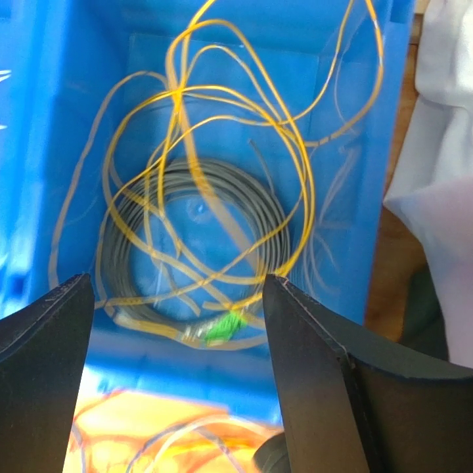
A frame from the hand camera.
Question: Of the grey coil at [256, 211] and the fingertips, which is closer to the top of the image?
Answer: The grey coil at [256, 211].

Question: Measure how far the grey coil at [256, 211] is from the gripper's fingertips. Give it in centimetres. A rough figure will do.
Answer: Around 14 centimetres.

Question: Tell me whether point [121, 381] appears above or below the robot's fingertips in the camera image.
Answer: Below.

